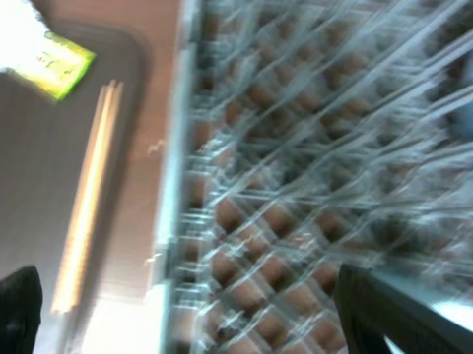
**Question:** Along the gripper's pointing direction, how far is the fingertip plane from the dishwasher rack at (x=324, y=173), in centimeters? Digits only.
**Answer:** 23.5

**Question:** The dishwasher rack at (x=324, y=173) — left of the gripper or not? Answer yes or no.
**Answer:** no

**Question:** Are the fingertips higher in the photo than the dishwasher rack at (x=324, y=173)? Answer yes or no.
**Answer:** no

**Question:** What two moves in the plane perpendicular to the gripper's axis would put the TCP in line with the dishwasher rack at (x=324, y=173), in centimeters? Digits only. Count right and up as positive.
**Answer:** (13.9, -6.6)

